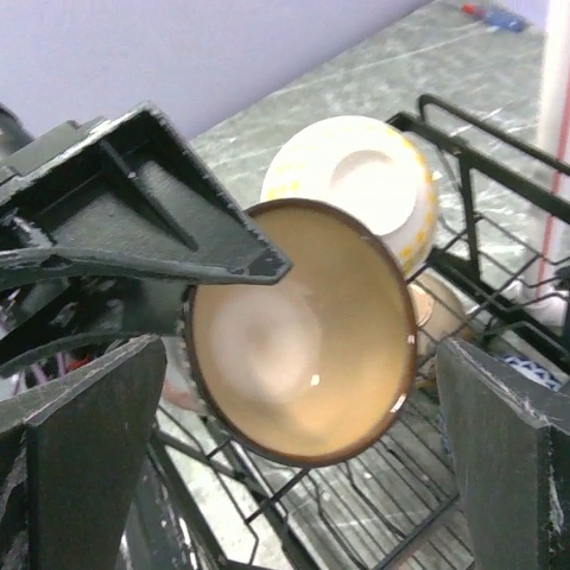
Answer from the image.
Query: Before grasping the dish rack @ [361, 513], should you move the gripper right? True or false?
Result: True
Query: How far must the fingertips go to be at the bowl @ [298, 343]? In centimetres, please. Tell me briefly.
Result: The gap from the gripper tips to the bowl @ [298, 343] is around 8.5 cm.
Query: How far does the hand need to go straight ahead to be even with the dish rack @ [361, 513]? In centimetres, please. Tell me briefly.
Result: The gripper's remaining advance to be level with the dish rack @ [361, 513] is 5.9 cm.
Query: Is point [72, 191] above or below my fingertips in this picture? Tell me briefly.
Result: In the picture, point [72, 191] is above the fingertips.
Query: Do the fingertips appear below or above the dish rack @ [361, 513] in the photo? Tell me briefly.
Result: In the photo, the fingertips are above the dish rack @ [361, 513].
